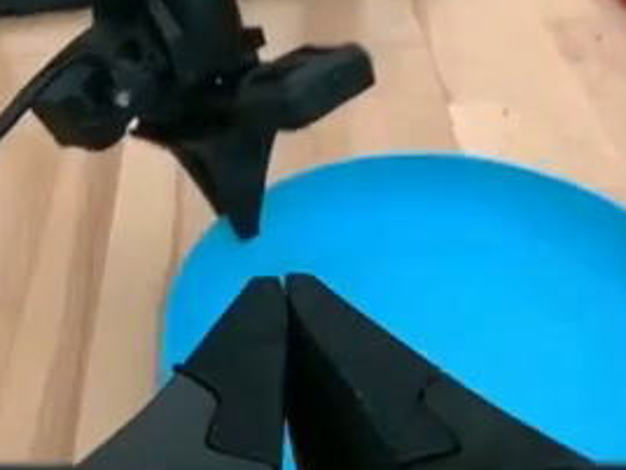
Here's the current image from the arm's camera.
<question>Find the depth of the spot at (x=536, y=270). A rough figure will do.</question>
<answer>The distance from the camera to the spot at (x=536, y=270) is 41 cm.</answer>
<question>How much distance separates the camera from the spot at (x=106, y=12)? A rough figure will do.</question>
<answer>The picture puts the spot at (x=106, y=12) at a depth of 30 cm.</answer>
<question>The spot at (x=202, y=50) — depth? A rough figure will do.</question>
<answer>The camera is separated from the spot at (x=202, y=50) by 31 cm.</answer>
